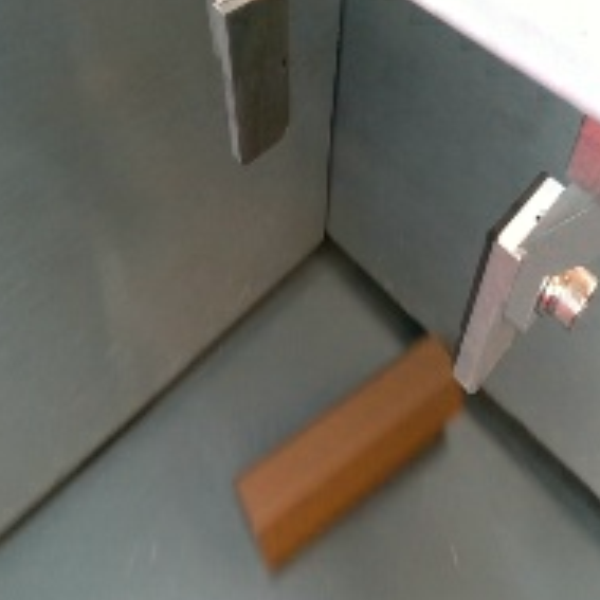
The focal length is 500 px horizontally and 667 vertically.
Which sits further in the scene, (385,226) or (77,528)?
(385,226)

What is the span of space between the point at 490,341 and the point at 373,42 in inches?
7.26

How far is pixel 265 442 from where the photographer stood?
22.8cm

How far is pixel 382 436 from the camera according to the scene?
0.198 metres

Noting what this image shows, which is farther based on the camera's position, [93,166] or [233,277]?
[233,277]

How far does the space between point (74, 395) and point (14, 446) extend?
0.026 m

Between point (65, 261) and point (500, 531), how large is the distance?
0.666 feet

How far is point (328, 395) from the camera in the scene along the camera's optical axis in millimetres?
240

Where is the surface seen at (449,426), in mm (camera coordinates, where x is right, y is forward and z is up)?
(71, 230, -45)

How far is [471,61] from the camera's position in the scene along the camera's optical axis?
24.1 cm

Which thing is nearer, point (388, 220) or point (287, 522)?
point (287, 522)

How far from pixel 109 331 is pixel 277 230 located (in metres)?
0.091

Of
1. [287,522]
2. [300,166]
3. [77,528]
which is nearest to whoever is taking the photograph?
[287,522]

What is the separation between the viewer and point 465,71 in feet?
0.795

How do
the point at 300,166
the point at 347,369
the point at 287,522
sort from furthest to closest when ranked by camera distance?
the point at 300,166 > the point at 347,369 > the point at 287,522

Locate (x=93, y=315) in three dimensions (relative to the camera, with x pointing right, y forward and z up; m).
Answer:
(-0.089, 0.218, -0.005)

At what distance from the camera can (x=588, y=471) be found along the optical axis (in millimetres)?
203

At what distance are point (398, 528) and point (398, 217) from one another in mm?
116

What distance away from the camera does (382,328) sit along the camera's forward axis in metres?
0.258

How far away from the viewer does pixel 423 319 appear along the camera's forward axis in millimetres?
245

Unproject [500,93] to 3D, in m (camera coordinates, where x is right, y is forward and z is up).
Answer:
(0.095, 0.233, 0.073)

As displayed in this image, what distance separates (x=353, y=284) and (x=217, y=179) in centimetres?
8.4

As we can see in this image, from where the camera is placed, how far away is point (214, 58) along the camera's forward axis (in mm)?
243
